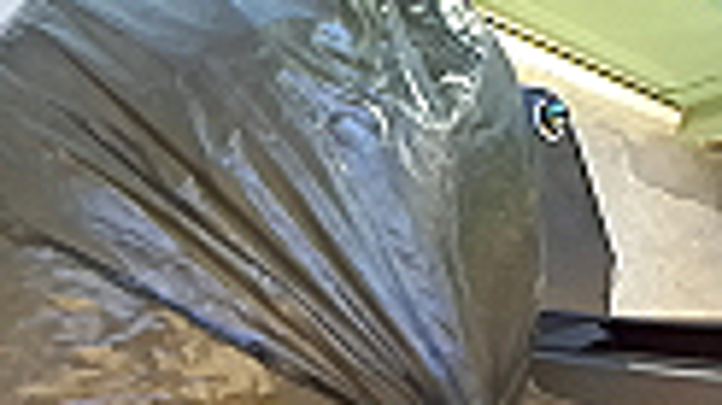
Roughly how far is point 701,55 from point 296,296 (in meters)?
1.387

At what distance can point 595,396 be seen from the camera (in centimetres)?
18.0

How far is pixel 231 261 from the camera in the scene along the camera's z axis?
130mm

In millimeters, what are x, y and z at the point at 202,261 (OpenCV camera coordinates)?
(-39, 14, 131)

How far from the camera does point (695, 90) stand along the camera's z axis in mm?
1319

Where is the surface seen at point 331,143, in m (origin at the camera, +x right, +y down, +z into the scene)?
(-0.008, -0.015, 0.139)

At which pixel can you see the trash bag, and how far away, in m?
(231,202), 0.132 m

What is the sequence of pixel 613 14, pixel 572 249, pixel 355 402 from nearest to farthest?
pixel 355 402
pixel 572 249
pixel 613 14

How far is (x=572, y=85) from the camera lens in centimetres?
116.9

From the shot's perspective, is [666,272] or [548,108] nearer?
[548,108]

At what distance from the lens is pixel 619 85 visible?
4.115 feet

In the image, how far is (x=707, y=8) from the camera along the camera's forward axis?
3.505 ft

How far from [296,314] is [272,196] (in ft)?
0.096

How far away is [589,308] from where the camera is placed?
599 mm

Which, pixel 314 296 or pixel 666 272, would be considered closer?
pixel 314 296

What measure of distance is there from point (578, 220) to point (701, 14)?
752 millimetres

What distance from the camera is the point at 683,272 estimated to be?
1.270 m

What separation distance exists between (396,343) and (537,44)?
113.4cm
